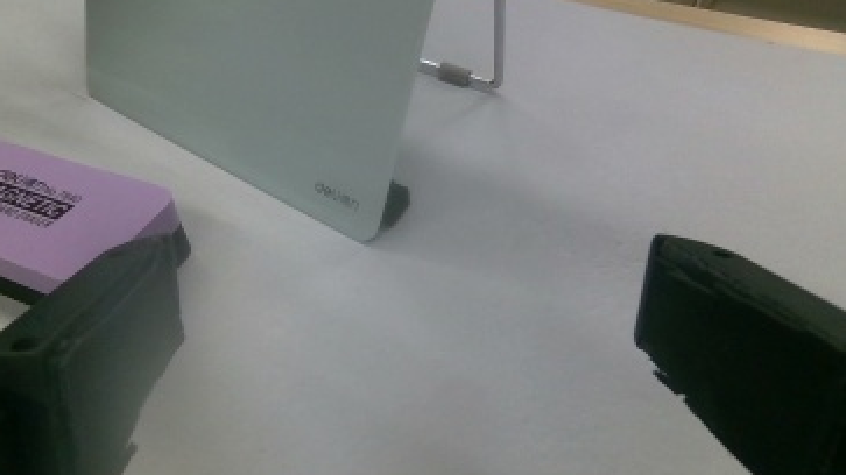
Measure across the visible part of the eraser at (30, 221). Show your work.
Real size ≈ 5.6 cm
Edges: (9, 294), (49, 156)
Apparent size = √((49 − 9)² + (294 − 156)²) = 144 px
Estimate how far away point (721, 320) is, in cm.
7.4
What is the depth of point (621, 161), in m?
0.242
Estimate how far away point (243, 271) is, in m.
0.192
